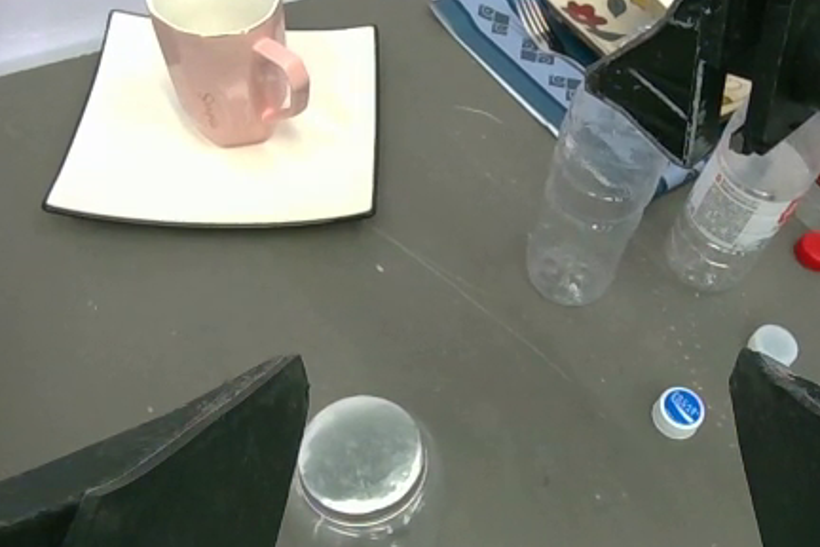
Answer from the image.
Operator: Can you see if the white cap at pixel 680,409 is left of the fingertips?
Robot: no
Operator: What advance is still needed to bring the fingertips level with the bottle at pixel 608,166?
Robot: about 23.6 centimeters
Operator: Determine if the bottle at pixel 608,166 is positioned left of the end effector.
Robot: no
Operator: Please tell me the depth of the white cap at pixel 680,409 as seen from the camera.
Robot: about 46.9 centimeters
